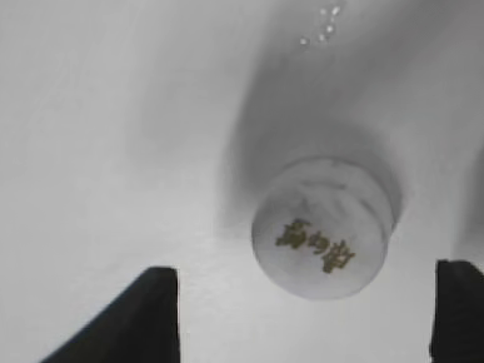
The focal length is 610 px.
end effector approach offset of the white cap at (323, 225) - 1 centimeter.
